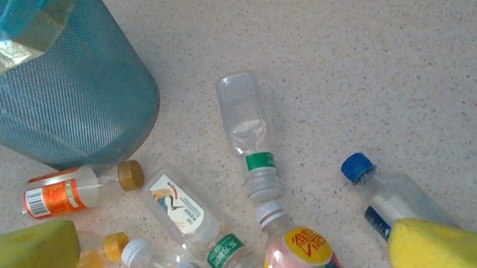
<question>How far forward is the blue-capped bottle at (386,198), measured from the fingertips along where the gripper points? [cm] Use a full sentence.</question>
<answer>The remaining forward travel before the fingers are even with the blue-capped bottle at (386,198) is 17.3 cm.</answer>
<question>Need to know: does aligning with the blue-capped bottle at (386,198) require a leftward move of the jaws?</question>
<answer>no</answer>
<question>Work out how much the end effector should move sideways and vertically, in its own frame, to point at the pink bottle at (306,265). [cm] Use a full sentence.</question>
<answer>The alignment correction needed for the pink bottle at (306,265) in the gripper's own frame is 6.7 cm right and 17.4 cm down.</answer>
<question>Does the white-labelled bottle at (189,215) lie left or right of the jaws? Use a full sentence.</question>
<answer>The white-labelled bottle at (189,215) is positioned to the gripper's left.</answer>
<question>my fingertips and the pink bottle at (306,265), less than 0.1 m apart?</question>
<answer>no</answer>
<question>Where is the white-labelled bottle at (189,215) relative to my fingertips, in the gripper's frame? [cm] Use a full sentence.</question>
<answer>In the tool frame, the offset from the fingertips to the white-labelled bottle at (189,215) is 4.3 cm left, 17.9 cm down and 19.6 cm forward.</answer>
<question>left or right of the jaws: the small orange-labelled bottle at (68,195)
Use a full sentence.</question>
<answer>Measured against the claw, the small orange-labelled bottle at (68,195) lies left.</answer>
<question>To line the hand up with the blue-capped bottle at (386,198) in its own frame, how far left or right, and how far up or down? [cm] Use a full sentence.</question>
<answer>In the gripper's frame, pointing the fingers straight at the blue-capped bottle at (386,198) calls for a shift of 14.7 cm right and 13.6 cm down.</answer>
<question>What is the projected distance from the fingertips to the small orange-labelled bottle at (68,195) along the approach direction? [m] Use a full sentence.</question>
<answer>The remaining forward travel before the fingers are even with the small orange-labelled bottle at (68,195) is 0.257 m.</answer>
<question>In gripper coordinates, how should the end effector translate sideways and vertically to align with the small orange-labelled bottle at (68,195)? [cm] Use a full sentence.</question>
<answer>To line the gripper up with the small orange-labelled bottle at (68,195) in its own frame, it should move 20.5 cm left and 20.4 cm down.</answer>
